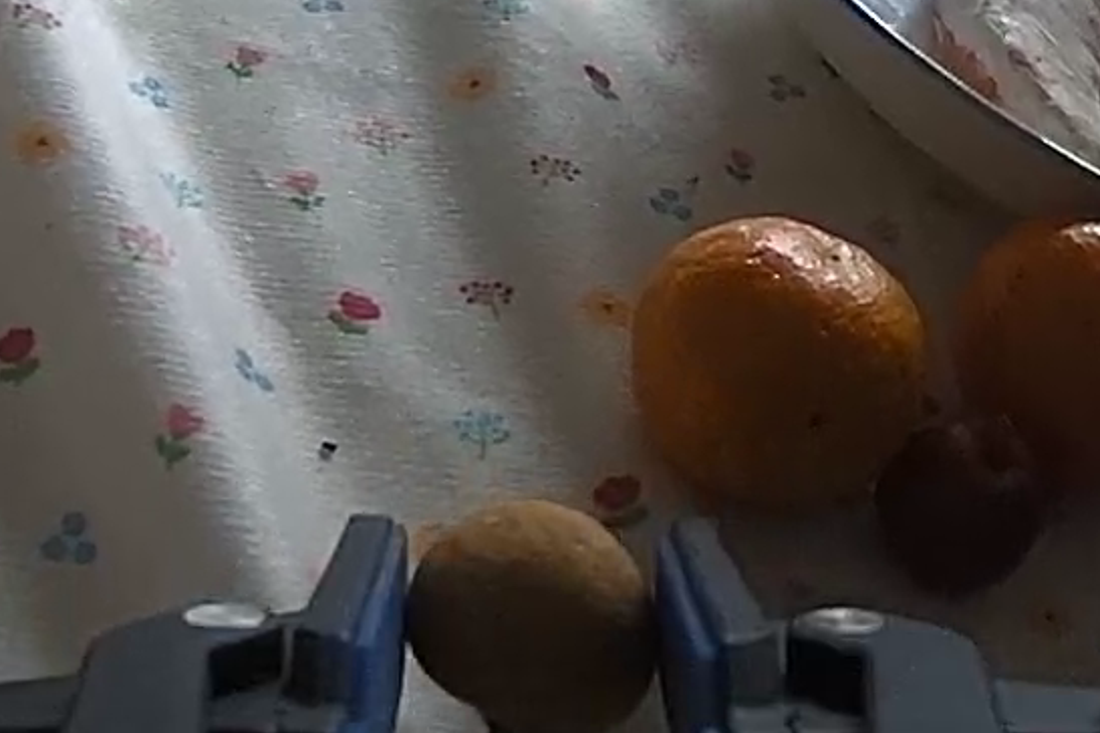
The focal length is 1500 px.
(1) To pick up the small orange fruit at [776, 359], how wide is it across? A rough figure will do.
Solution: 4 centimetres, roughly.
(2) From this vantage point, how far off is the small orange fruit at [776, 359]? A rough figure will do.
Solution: 19 centimetres or so.
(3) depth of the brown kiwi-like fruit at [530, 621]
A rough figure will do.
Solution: Estimated at 13 centimetres.
